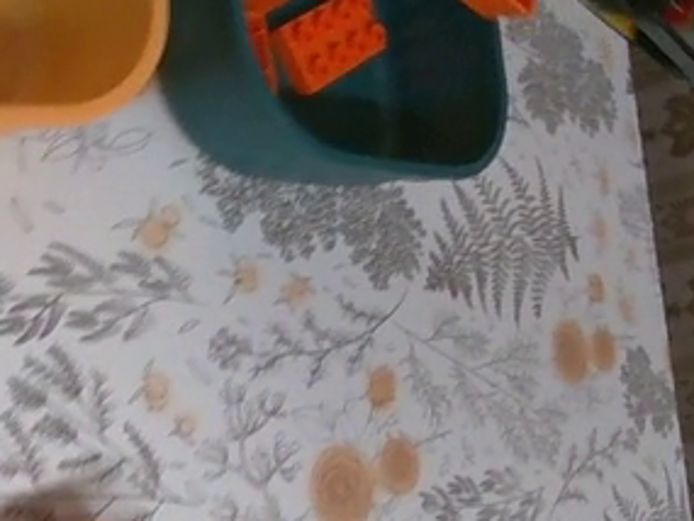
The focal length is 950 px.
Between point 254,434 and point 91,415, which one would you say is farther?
point 254,434

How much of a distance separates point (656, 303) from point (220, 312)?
0.390 metres

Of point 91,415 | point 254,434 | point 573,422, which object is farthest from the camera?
point 573,422

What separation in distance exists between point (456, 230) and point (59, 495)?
27.0cm

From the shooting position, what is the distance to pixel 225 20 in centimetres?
34.4

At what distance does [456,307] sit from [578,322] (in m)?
0.123

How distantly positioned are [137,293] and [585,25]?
42.2 cm

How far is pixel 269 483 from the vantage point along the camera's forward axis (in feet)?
1.280

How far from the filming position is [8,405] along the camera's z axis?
1.036 feet

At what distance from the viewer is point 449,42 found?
0.471 metres

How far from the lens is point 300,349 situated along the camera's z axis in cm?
41.9

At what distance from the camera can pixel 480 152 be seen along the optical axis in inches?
17.12

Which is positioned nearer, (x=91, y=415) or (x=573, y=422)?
(x=91, y=415)

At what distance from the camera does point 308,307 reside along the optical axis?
1.400ft

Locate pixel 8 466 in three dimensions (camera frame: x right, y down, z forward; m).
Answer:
(-0.114, 0.069, 0.311)

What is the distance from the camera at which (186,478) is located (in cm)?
36.1

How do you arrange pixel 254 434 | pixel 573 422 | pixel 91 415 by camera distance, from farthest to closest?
pixel 573 422
pixel 254 434
pixel 91 415

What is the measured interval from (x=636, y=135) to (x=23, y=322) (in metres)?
0.497

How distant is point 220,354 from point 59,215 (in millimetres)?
85

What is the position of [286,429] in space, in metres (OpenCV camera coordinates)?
(-0.026, 0.073, 0.403)

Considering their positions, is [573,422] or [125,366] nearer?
[125,366]

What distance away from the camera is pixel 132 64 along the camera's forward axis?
1.001ft

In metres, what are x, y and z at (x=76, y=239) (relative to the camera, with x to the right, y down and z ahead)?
(-0.099, -0.007, 0.349)
